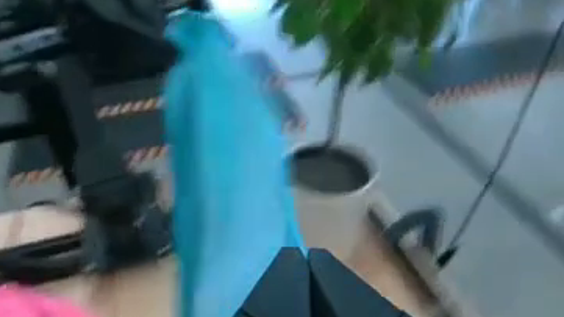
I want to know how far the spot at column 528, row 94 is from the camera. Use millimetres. The depth of the spot at column 528, row 94 is 2748 millimetres.
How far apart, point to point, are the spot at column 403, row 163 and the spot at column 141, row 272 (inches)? Going straight from the spot at column 403, row 163 to the spot at column 141, row 272 covers 69.2 inches.
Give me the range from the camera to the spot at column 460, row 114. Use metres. The z-distance from the camera to the spot at column 460, row 114 is 2.631 metres.
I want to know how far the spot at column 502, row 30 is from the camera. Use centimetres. From the viewpoint of this photo, the spot at column 502, row 30 is 350.0 centimetres away.
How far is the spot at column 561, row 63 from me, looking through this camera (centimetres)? Along the camera's viewing axis, the spot at column 561, row 63 is 306.1 centimetres out.
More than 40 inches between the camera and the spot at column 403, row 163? yes
